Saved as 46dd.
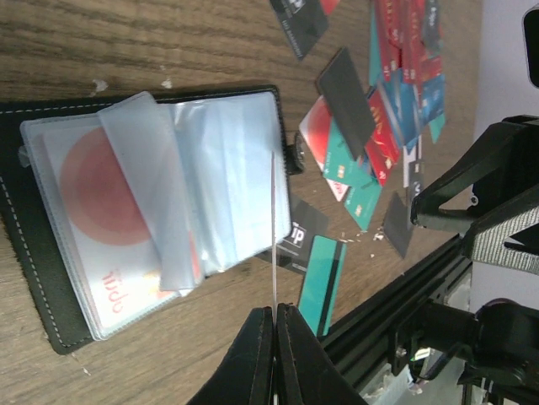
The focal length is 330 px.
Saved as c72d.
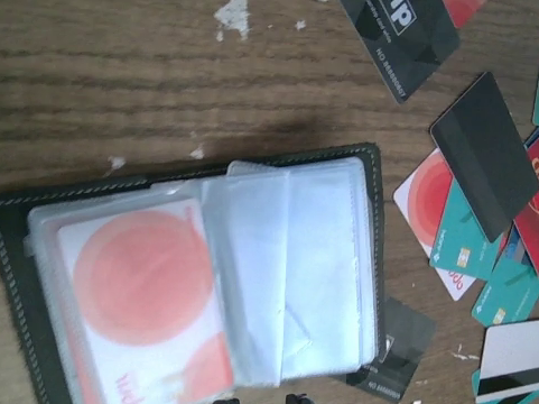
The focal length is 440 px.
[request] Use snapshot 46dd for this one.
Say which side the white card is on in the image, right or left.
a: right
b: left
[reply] b
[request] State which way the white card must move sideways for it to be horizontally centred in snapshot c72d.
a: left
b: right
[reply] a
